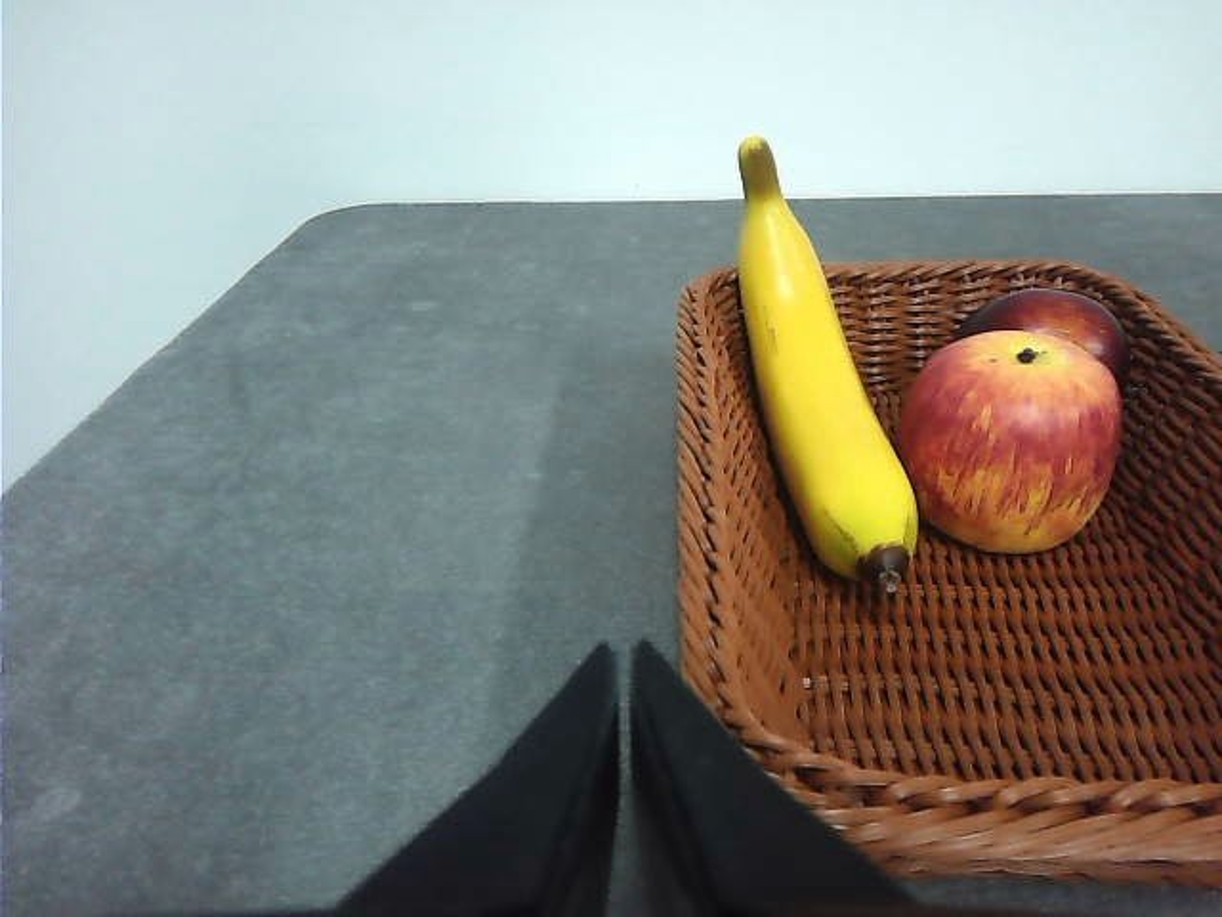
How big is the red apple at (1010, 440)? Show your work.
True size ≈ 7.5 cm
Edge pixels: (1010, 331), (1010, 551)
Size in pixels = 551 - 331 = 220 px
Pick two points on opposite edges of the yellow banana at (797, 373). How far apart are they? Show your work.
True size ≈ 3.8 cm
Edge pixels: (759, 389), (851, 352)
Size in pixels = √((851 - 759)² + (389 - 352)²) = 99 px
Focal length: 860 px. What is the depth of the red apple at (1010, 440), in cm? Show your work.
Distance from the camera = focal length · true size / size in pixels = 860 · 7.5 / 220 = 29.3 cm
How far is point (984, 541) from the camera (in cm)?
29.9
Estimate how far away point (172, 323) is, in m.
0.773
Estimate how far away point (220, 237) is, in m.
0.729
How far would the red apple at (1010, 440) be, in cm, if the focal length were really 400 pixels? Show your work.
Distance from the camera = focal length · true size / size in pixels = 400 · 7.5 / 220 = 13.6 cm
